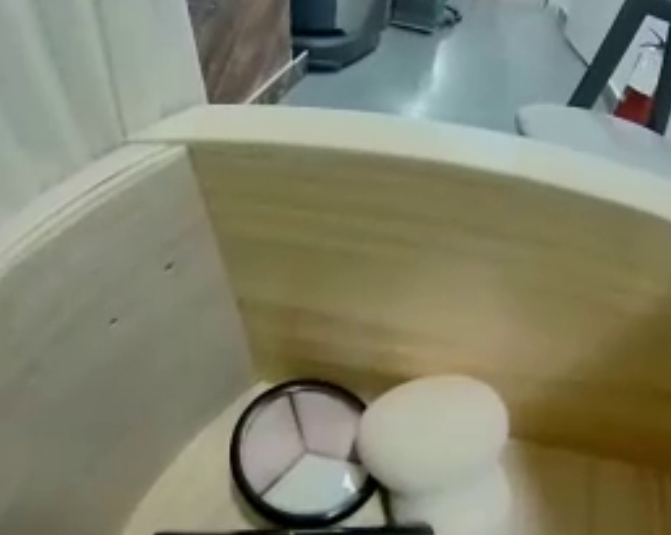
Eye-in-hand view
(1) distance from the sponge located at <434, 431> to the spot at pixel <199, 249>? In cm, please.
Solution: 7.6 centimetres
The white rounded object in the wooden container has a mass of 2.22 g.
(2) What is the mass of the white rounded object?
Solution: 2.22 g
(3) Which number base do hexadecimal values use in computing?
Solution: Base 16
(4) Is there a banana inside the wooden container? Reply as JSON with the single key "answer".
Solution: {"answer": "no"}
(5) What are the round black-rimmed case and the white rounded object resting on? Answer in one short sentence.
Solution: They are resting on the bottom of a light wooden container.
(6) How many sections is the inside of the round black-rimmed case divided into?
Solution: Three sections
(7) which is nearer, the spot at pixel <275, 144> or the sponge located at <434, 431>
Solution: the spot at pixel <275, 144>
